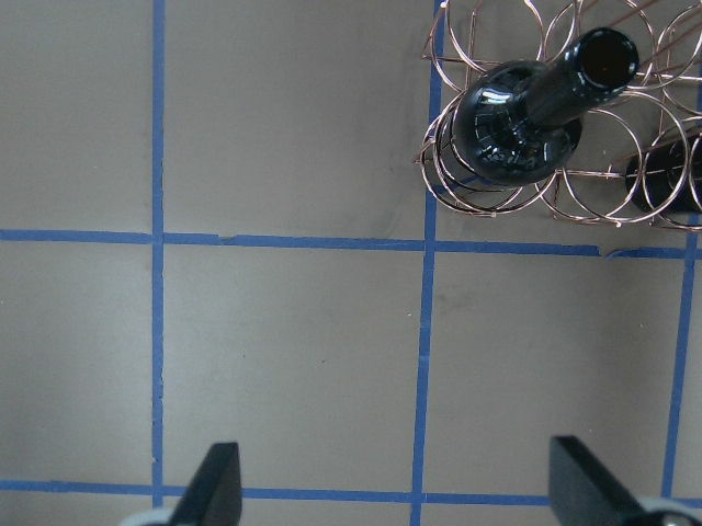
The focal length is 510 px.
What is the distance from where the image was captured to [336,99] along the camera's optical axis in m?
0.444

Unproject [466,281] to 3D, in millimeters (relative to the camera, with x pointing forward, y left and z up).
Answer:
(459, -99, -19)

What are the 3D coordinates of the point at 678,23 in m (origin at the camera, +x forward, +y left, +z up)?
(0.437, -0.279, 0.206)

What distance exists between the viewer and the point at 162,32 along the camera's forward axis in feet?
1.436

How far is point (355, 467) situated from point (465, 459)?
0.103m

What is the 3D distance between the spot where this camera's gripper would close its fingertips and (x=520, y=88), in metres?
0.197

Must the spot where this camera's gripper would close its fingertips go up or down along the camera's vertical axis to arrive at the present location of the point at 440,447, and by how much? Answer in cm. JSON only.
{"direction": "down", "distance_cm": 11.6}

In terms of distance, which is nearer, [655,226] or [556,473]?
[556,473]

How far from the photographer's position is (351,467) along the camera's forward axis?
47.6cm

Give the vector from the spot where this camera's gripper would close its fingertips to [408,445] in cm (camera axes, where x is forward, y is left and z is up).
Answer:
(31.5, -3.7, -11.4)

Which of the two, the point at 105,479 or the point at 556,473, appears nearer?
the point at 556,473

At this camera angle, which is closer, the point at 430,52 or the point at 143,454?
the point at 430,52

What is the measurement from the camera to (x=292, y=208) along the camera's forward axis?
45.3 centimetres

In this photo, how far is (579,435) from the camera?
0.474 m

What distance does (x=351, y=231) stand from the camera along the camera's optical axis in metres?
0.455

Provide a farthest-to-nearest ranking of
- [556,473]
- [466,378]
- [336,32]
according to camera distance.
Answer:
[466,378] → [336,32] → [556,473]

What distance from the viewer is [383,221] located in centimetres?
45.4

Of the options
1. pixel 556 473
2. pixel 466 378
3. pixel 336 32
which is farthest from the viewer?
pixel 466 378

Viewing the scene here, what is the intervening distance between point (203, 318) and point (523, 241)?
29.8cm

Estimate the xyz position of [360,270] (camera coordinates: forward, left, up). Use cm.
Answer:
(45.8, -0.3, -0.9)

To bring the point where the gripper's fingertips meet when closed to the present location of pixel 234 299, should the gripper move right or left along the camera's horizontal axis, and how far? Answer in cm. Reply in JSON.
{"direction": "left", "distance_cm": 12.3}

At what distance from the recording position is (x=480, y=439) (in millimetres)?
474

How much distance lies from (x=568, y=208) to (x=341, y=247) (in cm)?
20.6

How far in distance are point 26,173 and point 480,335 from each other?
1.421ft

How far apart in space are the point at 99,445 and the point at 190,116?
0.316 metres

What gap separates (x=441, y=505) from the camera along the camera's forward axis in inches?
18.90

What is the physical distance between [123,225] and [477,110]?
1.078ft
